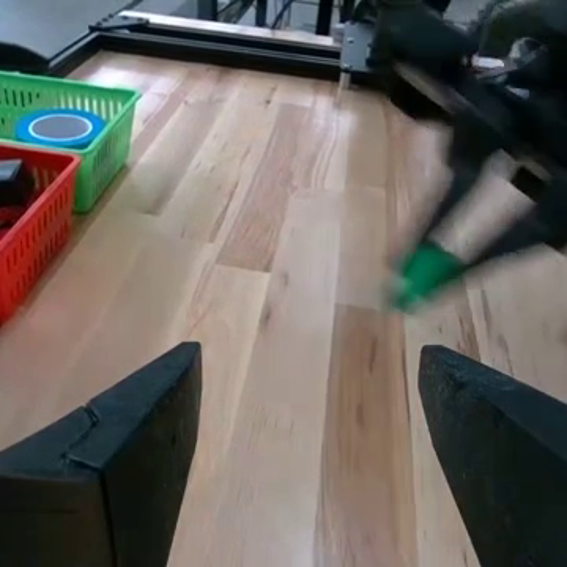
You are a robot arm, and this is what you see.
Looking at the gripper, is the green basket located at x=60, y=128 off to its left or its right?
left

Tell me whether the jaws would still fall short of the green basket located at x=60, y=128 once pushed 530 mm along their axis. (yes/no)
no

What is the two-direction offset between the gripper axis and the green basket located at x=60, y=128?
left: 161 mm, then up: 40 mm

